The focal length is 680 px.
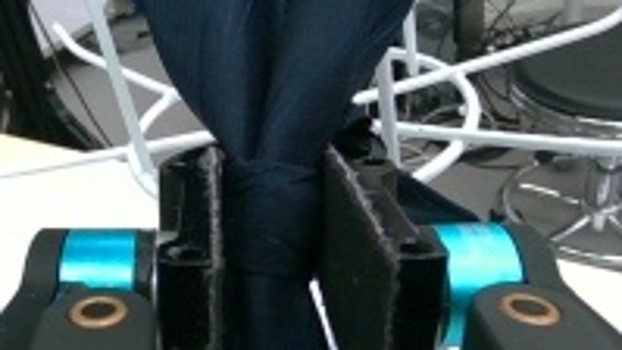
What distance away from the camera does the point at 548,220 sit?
4.479ft

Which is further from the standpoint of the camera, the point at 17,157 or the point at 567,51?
the point at 567,51

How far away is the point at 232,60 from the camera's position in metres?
0.103

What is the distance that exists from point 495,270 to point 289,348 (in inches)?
1.16

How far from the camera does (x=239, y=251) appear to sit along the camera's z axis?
3.82 inches

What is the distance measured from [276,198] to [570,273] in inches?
15.51

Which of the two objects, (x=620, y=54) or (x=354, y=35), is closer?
(x=354, y=35)

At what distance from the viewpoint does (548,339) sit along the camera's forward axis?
68mm

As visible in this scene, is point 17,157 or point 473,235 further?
point 17,157

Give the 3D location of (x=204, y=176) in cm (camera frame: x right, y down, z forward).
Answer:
(-1.6, 0.0, 9.9)

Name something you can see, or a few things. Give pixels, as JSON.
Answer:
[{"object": "dark blue bow tie", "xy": [273, 39]}]

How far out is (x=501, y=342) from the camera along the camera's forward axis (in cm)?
6.7

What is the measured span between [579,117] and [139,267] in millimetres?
1024

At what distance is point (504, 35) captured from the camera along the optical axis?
80.83 inches

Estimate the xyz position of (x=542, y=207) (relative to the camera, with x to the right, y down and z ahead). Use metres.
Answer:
(0.435, 0.064, 1.394)

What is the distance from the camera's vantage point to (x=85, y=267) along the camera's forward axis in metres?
0.081

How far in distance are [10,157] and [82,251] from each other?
0.622m

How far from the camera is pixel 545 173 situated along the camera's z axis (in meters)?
1.470
